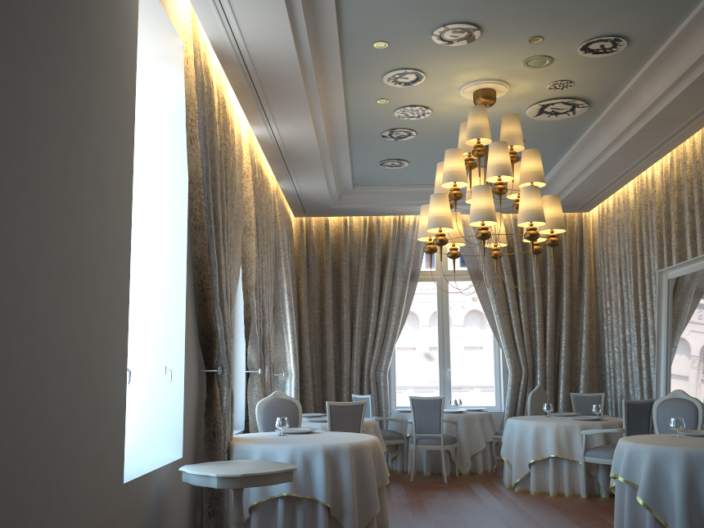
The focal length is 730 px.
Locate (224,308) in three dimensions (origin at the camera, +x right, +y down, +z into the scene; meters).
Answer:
(-1.10, 0.38, 6.22)

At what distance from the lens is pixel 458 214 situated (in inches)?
309

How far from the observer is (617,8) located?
235 inches

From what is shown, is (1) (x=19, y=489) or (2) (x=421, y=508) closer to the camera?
(1) (x=19, y=489)

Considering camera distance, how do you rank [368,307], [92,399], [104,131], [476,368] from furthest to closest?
[476,368] > [368,307] > [104,131] > [92,399]

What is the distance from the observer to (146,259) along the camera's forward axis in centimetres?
585

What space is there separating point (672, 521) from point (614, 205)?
21.5ft

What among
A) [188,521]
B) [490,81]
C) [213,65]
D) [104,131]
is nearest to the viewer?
[104,131]

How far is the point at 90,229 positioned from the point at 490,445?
26.6 feet

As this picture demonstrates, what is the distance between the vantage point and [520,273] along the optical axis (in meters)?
12.1

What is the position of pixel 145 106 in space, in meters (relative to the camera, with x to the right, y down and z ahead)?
(-1.73, -1.31, 6.05)

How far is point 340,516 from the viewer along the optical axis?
233 inches

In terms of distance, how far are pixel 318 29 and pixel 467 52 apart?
149 cm

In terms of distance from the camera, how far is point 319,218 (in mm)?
12526

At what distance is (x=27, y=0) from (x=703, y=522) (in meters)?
5.56

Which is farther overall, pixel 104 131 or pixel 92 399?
pixel 104 131

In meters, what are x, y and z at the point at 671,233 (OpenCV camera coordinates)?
(3.93, -0.37, 9.05)

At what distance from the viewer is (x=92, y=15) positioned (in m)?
3.91

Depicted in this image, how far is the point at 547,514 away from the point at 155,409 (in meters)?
4.07

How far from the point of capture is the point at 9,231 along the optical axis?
2949 millimetres

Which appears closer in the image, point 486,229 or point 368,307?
point 486,229

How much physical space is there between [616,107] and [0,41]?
6749 millimetres

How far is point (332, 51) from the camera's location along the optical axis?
6.53 metres
